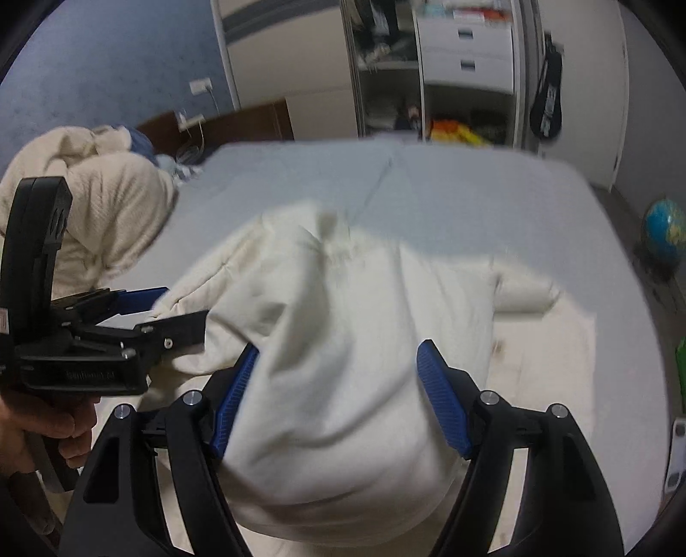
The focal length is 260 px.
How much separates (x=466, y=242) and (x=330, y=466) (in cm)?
38.9

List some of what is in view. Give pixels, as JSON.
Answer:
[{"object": "globe", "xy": [665, 232]}]

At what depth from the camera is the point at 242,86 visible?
133.3 centimetres

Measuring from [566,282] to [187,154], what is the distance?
1610mm

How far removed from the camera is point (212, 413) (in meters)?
0.07

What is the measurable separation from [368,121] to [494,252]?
4.872ft

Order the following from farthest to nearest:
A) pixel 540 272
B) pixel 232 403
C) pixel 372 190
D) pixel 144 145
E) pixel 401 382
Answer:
pixel 144 145 → pixel 372 190 → pixel 540 272 → pixel 401 382 → pixel 232 403

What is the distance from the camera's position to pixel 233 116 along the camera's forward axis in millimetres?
1004

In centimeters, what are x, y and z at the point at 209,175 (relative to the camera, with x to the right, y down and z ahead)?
(-52.6, -40.9, 89.4)

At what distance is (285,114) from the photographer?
0.97m

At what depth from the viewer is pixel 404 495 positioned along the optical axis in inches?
3.71

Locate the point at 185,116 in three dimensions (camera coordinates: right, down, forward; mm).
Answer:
(-921, -957, 1125)

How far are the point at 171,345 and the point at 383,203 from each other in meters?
0.46

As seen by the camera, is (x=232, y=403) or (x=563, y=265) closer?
(x=232, y=403)

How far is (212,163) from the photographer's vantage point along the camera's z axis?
100.9 cm

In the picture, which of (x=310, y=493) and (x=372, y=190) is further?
(x=372, y=190)

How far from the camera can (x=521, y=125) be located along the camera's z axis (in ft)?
2.92

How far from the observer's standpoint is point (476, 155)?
2.091ft
